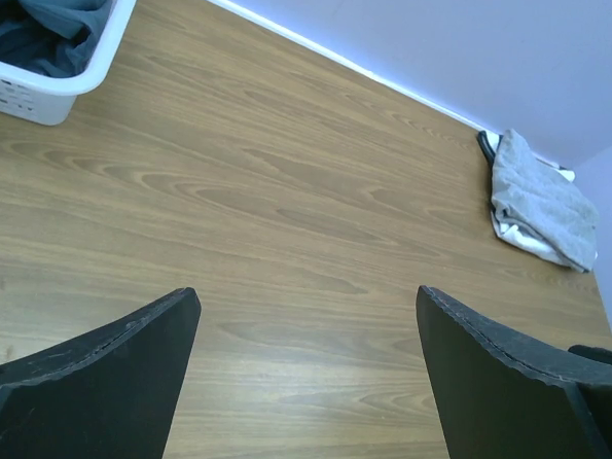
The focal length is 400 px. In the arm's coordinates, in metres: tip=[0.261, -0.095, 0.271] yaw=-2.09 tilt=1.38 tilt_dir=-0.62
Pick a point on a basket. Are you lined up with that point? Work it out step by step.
Basket: pixel (24, 94)
Going straight down, the gripper lands at: (176, 388)
Gap right in the picture ≈ -0.169 m
Gap up in the picture ≈ 0.212 m
Picture right, in the arm's axes = (cos(yaw), sin(yaw)) = (cos(-2.09), sin(-2.09)) = (-0.496, -0.868)
Picture up, in the arm's axes = (-sin(yaw), cos(yaw)) = (0.868, -0.496)
Move = gap right · picture right + gap up · picture up = -0.169 · (-0.496, -0.868) + 0.212 · (0.868, -0.496) = (0.268, 0.042) m
Goal = tip + move = (0.261, -0.095) + (0.268, 0.042) = (0.529, -0.053) m
Length of the move = √(0.268² + 0.042²) = 0.271 m
Lined up (within 0.02 m)? 0.271 ≥ 0.02, so no
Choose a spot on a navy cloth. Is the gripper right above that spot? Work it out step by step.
Navy cloth: pixel (46, 37)
Going straight down, the gripper lands at: (176, 388)
Gap right in the picture ≈ -0.180 m
Gap up in the picture ≈ 0.311 m
Picture right, in the arm's axes = (cos(yaw), sin(yaw)) = (cos(-2.09), sin(-2.09)) = (-0.496, -0.868)
Picture up, in the arm's axes = (-sin(yaw), cos(yaw)) = (0.868, -0.496)
Move = gap right · picture right + gap up · picture up = -0.180 · (-0.496, -0.868) + 0.311 · (0.868, -0.496) = (0.359, 0.002) m
Goal = tip + move = (0.261, -0.095) + (0.359, 0.002) = (0.620, -0.093) m
Length of the move = √(0.359² + 0.002²) = 0.359 m
Lined up (within 0.02 m)? 0.359 ≥ 0.02, so no
